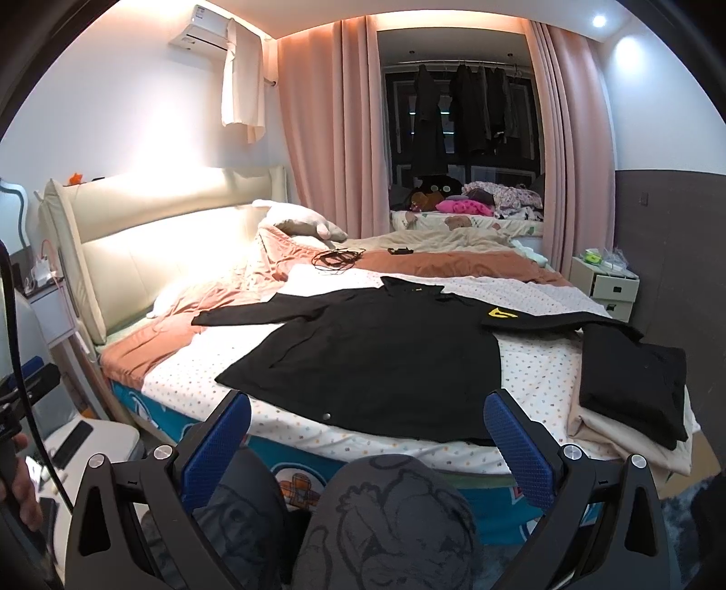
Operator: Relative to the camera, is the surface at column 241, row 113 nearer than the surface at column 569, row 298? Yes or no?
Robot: no
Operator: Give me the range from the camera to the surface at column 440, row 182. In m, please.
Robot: 2.36
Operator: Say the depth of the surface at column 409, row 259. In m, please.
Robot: 1.24
